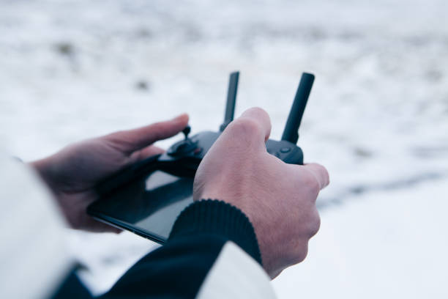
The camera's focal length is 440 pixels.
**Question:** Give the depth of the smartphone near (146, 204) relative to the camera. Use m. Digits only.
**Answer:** 0.332

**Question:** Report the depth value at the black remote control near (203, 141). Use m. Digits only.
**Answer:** 0.366

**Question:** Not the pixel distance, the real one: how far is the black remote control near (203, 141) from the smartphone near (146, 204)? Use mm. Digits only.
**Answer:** 73

